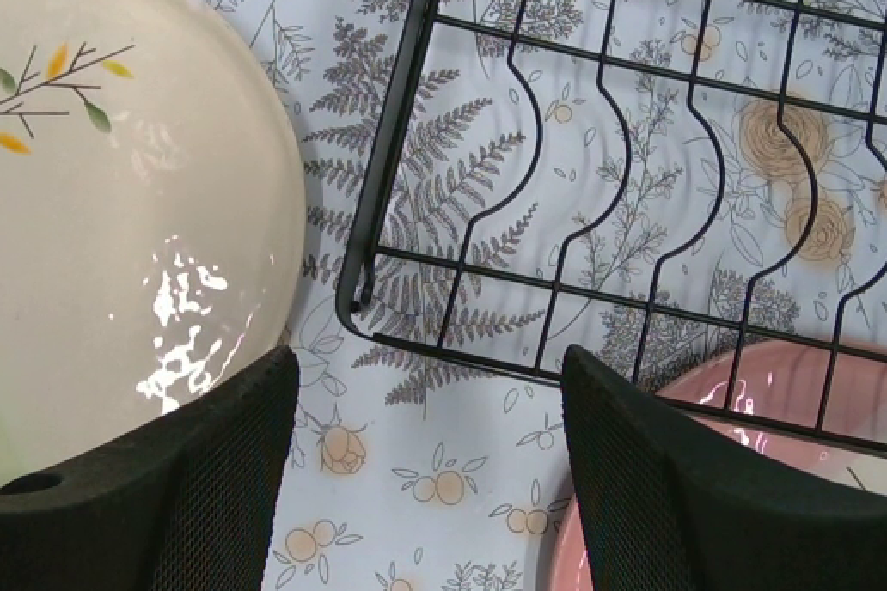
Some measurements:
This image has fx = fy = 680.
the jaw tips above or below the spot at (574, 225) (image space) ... below
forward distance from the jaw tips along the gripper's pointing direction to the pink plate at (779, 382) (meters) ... 0.053
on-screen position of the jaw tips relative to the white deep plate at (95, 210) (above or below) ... below
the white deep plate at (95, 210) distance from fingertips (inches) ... 6.8
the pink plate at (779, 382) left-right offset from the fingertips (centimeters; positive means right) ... 13.4
